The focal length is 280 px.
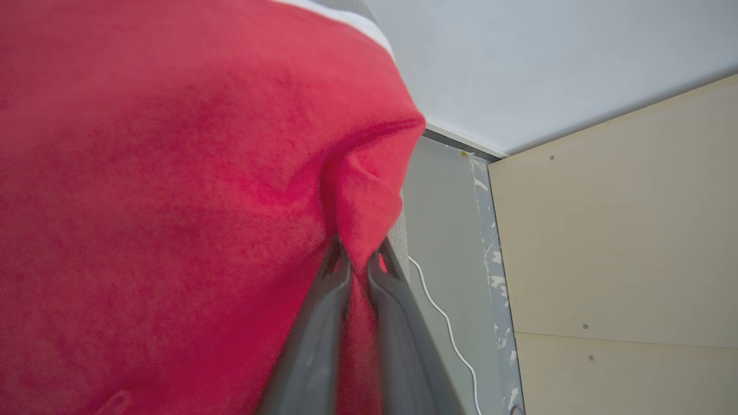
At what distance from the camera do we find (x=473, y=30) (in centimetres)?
47.0

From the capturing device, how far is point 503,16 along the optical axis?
44.4 centimetres

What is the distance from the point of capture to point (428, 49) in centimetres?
50.1

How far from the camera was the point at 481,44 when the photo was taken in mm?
499

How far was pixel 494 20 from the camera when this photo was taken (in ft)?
1.481
